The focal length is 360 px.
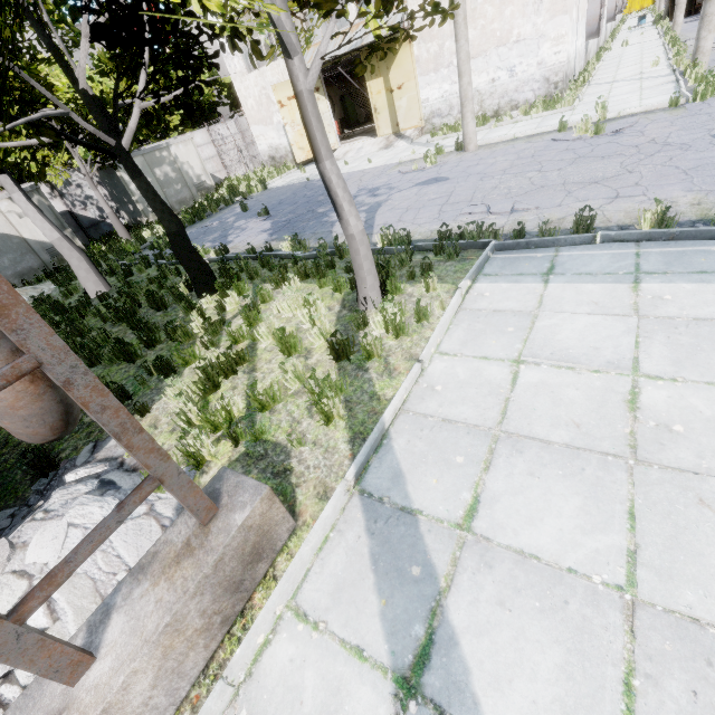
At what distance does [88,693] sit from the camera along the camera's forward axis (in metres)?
1.97

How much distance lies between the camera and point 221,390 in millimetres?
5094

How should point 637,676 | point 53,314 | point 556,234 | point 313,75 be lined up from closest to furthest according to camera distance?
point 637,676 < point 313,75 < point 556,234 < point 53,314

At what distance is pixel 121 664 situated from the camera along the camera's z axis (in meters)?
2.04

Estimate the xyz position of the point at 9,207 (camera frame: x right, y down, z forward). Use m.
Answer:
(-15.04, -6.49, 15.45)

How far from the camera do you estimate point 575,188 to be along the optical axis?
7.39m

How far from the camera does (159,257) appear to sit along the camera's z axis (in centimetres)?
1236

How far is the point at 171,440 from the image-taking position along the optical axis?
4508mm

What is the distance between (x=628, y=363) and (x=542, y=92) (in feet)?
58.9

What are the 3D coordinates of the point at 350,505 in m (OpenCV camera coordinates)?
(-0.06, 1.29, 3.11)

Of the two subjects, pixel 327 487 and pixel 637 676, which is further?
pixel 327 487

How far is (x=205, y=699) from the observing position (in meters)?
2.31

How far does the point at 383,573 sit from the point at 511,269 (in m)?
4.67

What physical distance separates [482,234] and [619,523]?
520 centimetres

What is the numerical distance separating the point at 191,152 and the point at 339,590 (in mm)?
25780

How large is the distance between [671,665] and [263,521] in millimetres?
2554

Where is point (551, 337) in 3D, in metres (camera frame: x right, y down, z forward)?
(2.18, -0.22, 4.02)

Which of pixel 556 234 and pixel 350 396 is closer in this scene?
pixel 350 396

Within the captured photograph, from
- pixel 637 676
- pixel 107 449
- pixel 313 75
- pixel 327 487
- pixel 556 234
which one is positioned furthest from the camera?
pixel 556 234

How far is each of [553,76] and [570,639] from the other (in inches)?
800

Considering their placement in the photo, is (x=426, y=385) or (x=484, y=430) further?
(x=426, y=385)

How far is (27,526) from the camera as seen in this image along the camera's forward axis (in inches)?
128

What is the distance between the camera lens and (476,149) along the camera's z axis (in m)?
12.8
